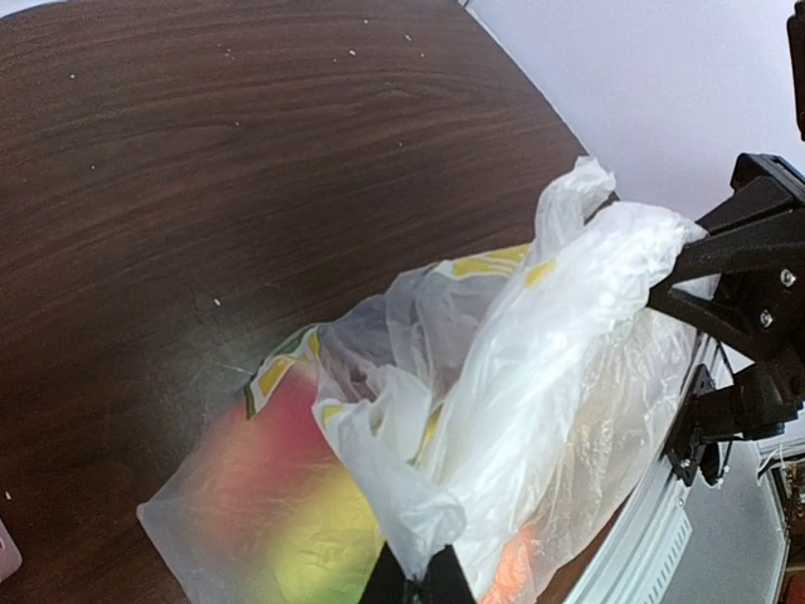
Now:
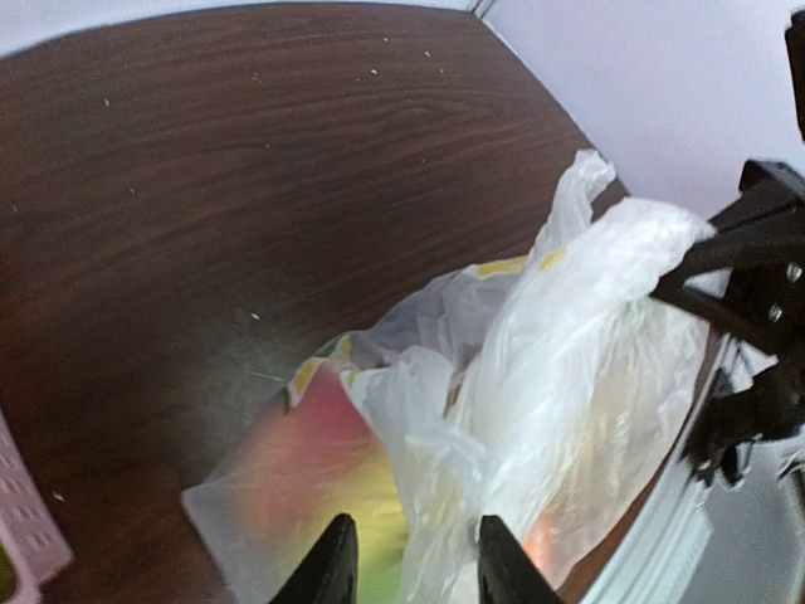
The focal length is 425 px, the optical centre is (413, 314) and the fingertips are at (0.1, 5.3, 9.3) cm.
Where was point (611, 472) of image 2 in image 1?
[595, 480]
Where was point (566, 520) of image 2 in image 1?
[548, 530]
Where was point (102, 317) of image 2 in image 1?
[56, 301]
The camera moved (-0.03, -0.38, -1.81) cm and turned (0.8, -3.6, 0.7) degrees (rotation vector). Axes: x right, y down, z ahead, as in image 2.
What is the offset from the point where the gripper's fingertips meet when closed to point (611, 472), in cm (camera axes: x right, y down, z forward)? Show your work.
Match in image 1: (595, 480)
Lens distortion: too large to triangulate
Depth by eye: about 18.1 cm
Right of the camera: about 9.6 cm
Down from the camera: about 7.6 cm
From the fingertips = (right, down, depth) - fingertips = (9.6, 7.6, 18.1) - (0.1, 5.3, 9.3) = (9.5, 2.3, 8.8) cm
Would closing now pinch that exact spot? no
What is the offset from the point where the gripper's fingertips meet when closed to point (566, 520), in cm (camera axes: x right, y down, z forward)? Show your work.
Match in image 1: (548, 530)
Lens distortion: too large to triangulate
Depth by eye: about 19.4 cm
Right of the camera: about 8.0 cm
Down from the camera: about 10.7 cm
From the fingertips = (right, down, depth) - fingertips = (8.0, 10.7, 19.4) - (0.1, 5.3, 9.3) = (7.9, 5.4, 10.1) cm
Would closing now pinch that exact spot? no
